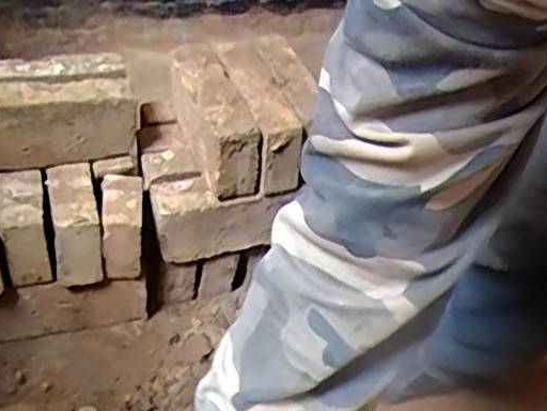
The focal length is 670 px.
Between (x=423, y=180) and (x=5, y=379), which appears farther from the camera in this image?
(x=5, y=379)

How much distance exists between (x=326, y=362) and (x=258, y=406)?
55 mm

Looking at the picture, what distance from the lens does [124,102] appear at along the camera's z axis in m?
0.949

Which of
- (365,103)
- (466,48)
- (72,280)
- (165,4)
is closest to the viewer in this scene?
(466,48)

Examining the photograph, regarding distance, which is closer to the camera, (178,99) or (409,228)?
(409,228)

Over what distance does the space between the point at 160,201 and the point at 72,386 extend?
0.291 meters

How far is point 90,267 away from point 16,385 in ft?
0.659

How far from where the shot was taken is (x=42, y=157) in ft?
3.098

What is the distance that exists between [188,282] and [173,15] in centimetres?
110.0

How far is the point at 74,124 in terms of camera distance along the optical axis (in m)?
0.930

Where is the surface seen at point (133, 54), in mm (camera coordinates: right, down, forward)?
(-402, -432, 1900)

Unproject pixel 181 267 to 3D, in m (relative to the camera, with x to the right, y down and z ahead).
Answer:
(-0.142, 0.095, 1.023)

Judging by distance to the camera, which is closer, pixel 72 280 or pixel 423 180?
pixel 423 180

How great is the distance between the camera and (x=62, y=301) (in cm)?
96.9

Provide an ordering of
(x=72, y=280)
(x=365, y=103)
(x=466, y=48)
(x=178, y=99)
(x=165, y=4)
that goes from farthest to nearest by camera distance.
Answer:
(x=165, y=4) → (x=178, y=99) → (x=72, y=280) → (x=365, y=103) → (x=466, y=48)

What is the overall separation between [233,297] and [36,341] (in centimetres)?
30.8

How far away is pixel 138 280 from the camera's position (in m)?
0.961

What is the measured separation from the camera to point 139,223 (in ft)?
2.939

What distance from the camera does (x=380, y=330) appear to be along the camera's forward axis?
345 millimetres

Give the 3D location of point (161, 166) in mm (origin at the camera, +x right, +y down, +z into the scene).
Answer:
(-166, -58, 987)

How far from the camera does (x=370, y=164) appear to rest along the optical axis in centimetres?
31.4

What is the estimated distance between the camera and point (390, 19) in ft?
0.907

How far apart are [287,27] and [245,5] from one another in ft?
0.533
